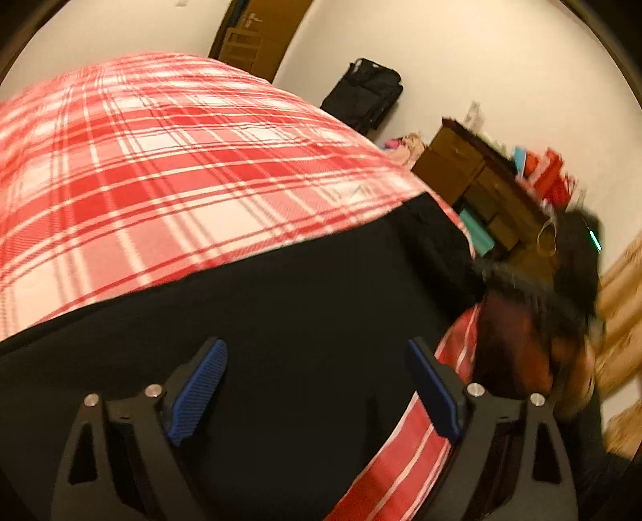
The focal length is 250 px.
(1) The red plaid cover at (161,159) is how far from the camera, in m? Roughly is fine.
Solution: 0.20 m
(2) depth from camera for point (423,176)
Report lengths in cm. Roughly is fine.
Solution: 122 cm
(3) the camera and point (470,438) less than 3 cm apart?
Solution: no
